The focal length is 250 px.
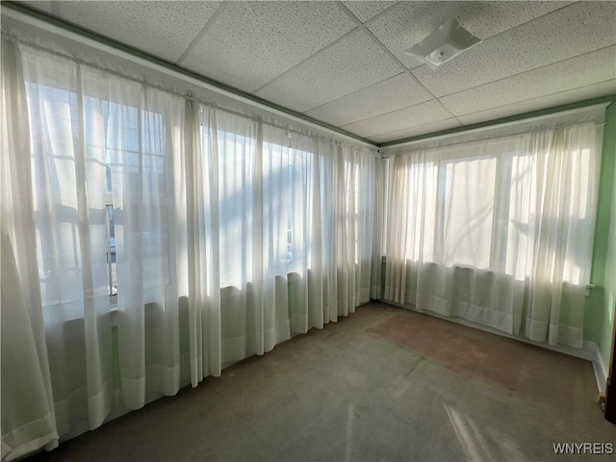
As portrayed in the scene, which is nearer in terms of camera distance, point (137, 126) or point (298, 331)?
point (137, 126)

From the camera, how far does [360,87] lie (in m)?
2.06

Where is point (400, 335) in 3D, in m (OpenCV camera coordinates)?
(1.09, 1.23, 2.88)

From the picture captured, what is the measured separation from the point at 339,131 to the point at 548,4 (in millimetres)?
2098

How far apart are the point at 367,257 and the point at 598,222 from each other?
2.35 m

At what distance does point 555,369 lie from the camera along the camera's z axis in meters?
2.26

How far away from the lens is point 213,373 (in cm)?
208

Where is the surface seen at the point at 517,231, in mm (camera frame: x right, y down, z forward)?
(2305, 5, 2703)

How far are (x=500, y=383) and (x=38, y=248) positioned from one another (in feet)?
11.3

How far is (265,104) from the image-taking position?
238cm

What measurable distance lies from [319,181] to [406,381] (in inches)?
83.6

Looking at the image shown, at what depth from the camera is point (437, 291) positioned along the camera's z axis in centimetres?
330

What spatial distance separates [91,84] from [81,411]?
6.73 feet

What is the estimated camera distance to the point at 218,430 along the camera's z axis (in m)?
1.60

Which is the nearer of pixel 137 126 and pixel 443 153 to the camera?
pixel 137 126

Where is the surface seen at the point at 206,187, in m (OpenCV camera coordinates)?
(-0.83, -0.36, 2.02)

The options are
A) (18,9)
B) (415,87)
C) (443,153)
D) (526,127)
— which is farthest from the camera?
(443,153)

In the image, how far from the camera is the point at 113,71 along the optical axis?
156 cm

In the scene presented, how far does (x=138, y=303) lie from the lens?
167cm

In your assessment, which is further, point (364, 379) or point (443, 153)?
point (443, 153)

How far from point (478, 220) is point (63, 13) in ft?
12.8

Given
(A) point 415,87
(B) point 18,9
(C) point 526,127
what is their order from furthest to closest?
(C) point 526,127 > (A) point 415,87 > (B) point 18,9

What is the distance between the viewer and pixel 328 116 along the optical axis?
275 cm
